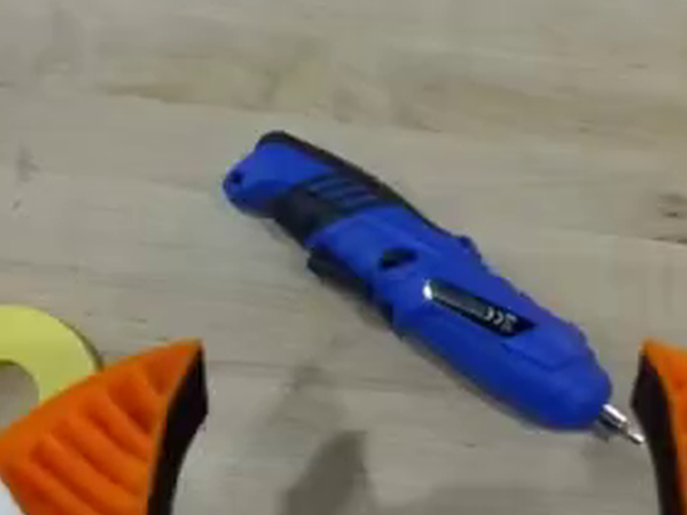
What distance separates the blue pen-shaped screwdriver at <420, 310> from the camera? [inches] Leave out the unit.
15.9
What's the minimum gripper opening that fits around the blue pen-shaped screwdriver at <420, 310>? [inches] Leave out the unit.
2.1
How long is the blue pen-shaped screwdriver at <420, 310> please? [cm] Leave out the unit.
22.5
